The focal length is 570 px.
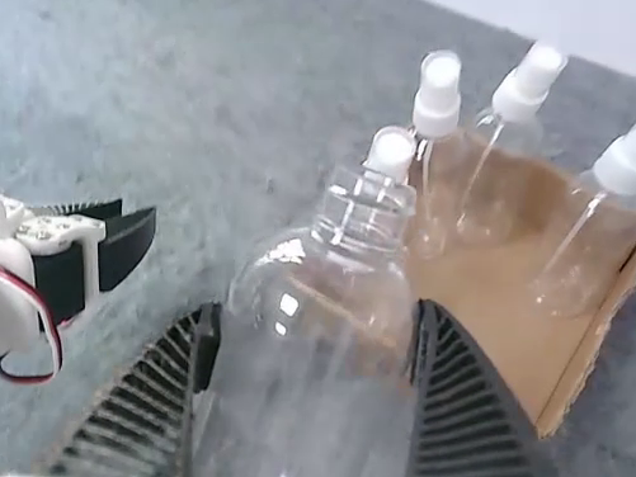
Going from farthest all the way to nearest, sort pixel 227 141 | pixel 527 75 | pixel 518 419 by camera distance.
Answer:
pixel 227 141 → pixel 527 75 → pixel 518 419

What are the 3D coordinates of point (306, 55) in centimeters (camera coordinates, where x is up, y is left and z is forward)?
(17.6, 1.1, 54.4)

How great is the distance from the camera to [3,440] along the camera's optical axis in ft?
1.097

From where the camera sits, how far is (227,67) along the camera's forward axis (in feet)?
1.779

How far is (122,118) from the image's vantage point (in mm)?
507

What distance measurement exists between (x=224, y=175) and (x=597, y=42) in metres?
0.329

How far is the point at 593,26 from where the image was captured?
46.3 cm

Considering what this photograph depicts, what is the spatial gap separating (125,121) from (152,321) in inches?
8.34

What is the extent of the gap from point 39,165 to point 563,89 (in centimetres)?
44.0

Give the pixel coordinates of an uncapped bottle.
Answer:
(312, 331)

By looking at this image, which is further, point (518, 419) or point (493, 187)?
point (493, 187)

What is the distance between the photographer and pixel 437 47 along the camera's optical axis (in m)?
0.533

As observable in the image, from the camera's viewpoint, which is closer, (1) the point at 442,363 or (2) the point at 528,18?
(1) the point at 442,363

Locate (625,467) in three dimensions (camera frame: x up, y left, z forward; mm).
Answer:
(-120, -160, 302)

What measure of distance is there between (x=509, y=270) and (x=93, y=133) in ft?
1.181

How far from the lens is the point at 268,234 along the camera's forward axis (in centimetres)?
41.6

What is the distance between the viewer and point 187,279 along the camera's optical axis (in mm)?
396

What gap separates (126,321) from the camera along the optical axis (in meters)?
0.378
